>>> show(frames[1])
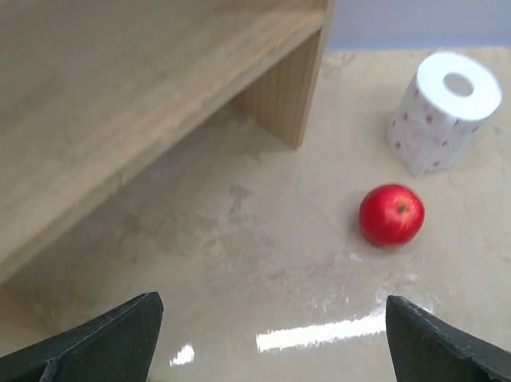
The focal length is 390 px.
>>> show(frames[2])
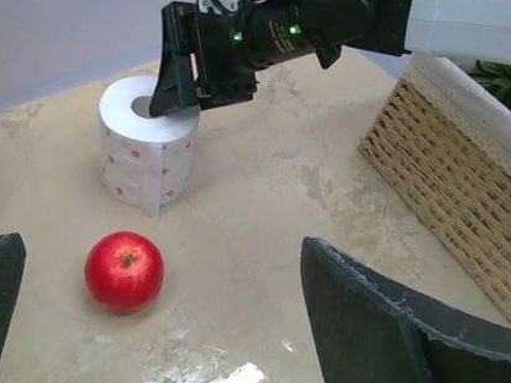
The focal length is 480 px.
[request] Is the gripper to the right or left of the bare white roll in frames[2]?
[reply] Right
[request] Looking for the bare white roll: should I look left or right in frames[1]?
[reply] Right
